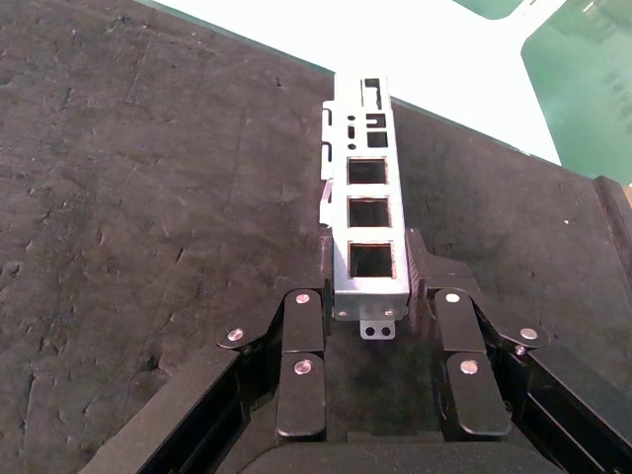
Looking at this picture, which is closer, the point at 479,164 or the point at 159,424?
the point at 159,424

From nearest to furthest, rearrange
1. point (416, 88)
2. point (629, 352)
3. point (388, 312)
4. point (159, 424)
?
point (159, 424)
point (388, 312)
point (629, 352)
point (416, 88)

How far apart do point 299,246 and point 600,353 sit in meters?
0.176

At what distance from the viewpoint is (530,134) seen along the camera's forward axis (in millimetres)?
543

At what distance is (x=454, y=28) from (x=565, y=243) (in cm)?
44.2

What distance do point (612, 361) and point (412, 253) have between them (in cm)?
16.3

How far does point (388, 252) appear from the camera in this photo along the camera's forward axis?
15.7 cm

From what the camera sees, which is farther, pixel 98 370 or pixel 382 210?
pixel 382 210

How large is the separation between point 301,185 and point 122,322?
0.302 ft

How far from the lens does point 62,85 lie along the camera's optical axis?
0.553ft

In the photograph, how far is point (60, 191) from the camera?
148 mm

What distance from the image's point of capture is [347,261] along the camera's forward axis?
0.150 m

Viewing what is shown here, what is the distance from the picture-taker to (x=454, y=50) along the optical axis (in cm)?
56.3

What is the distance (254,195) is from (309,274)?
0.195 ft

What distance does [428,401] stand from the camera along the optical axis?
16.5 centimetres

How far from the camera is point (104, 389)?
125mm

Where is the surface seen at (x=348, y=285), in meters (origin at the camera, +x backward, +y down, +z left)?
(-0.145, 0.017, -0.011)

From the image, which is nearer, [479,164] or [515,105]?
[479,164]

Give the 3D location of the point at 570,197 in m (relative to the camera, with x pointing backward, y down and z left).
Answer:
(-0.286, -0.028, -0.176)

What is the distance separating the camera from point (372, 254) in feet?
0.519

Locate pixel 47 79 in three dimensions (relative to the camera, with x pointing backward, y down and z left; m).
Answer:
(-0.167, -0.059, 0.100)

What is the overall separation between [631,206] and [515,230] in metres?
0.131

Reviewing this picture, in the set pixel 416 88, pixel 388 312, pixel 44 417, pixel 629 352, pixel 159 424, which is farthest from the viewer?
pixel 416 88
